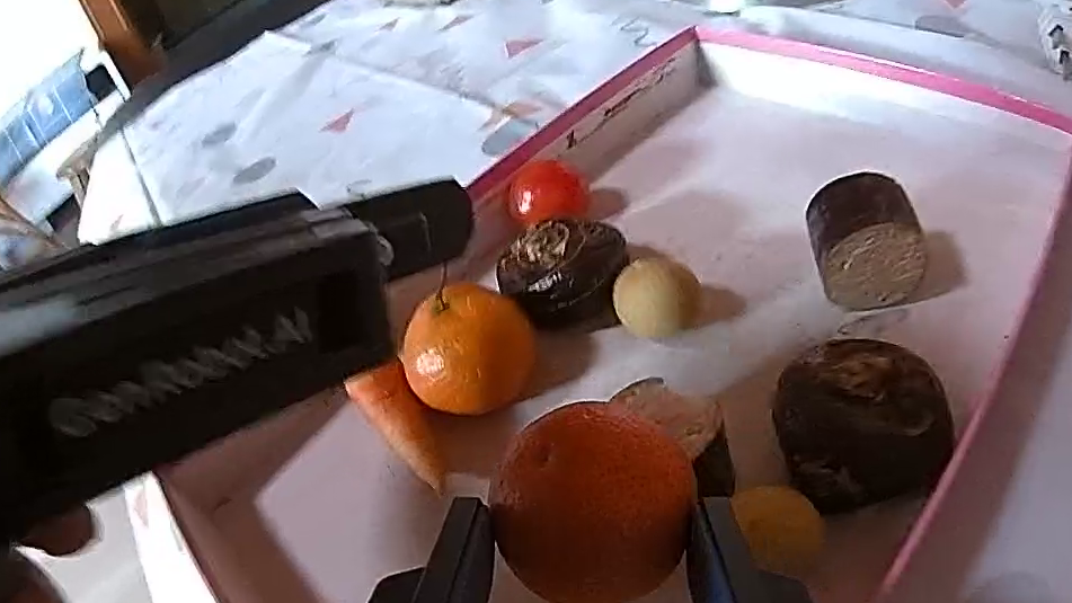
Need the farther of the orange at 593,497 and the carrot from the camera. The carrot.
Would the small potato at 656,293 make it through a 0.04 metres-wide passage? Return a boolean. True
Any idea how far the orange at 593,497 is from the carrot at 380,396? 0.11 metres.
